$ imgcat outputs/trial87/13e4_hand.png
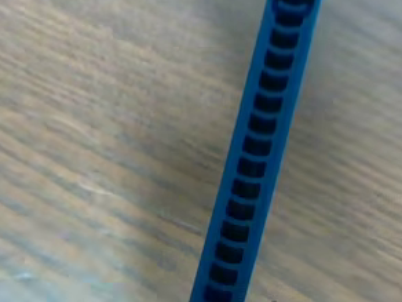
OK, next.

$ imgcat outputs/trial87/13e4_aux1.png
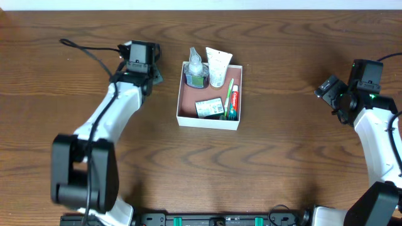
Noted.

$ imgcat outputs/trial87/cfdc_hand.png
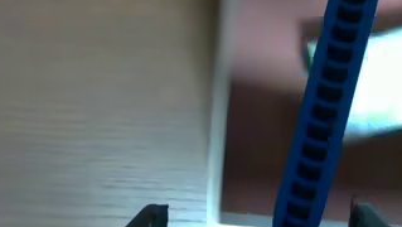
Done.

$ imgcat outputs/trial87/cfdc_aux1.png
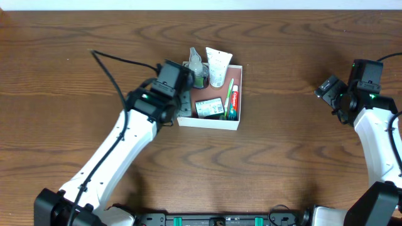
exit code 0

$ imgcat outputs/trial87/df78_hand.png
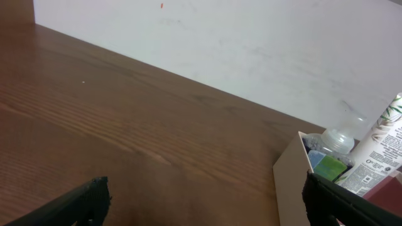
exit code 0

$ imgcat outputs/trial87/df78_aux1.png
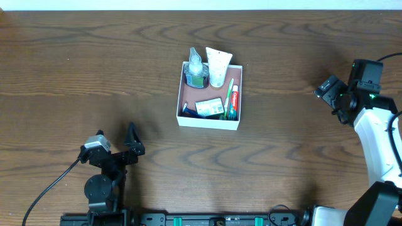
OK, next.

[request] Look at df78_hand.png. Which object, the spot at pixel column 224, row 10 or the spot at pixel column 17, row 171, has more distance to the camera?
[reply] the spot at pixel column 224, row 10
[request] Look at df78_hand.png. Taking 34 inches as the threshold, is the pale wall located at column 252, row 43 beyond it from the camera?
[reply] no
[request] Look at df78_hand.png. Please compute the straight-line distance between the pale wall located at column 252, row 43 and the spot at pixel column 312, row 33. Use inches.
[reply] 5.9 inches
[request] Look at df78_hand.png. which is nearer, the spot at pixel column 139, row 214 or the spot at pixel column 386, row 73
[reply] the spot at pixel column 139, row 214
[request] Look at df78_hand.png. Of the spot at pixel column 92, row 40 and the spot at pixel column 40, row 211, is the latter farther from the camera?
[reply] no
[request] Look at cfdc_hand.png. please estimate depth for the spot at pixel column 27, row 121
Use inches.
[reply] 9.6 inches
